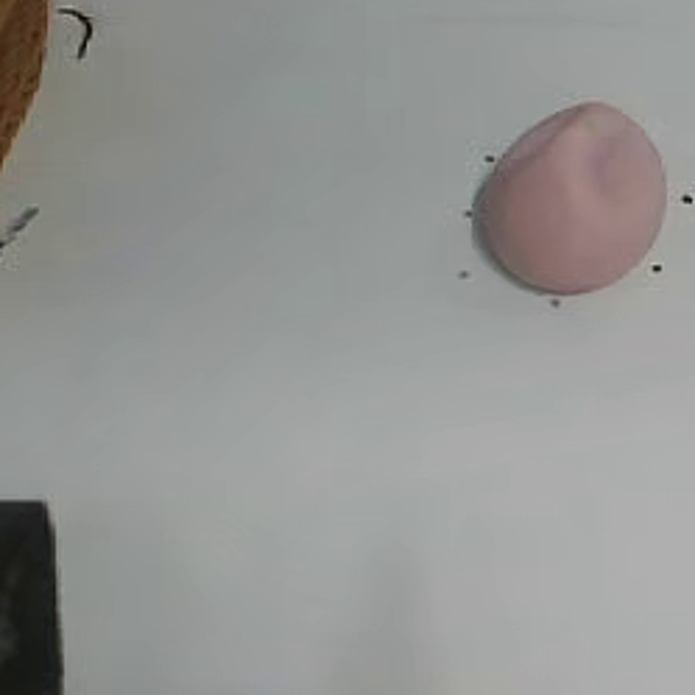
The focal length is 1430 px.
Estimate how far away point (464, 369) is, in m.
0.463
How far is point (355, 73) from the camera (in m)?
0.568
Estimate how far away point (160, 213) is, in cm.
51.7
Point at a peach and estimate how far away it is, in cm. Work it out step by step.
Location: (573, 193)
Opposite edges: (498, 266), (652, 142)
Apparent span = √((652 − 498)² + (266 − 142)²) = 198 px
True span ≈ 6.7 cm
Depth = focal length × true span / apparent span = 1430 × 6.7 / 198 = 48.4 cm
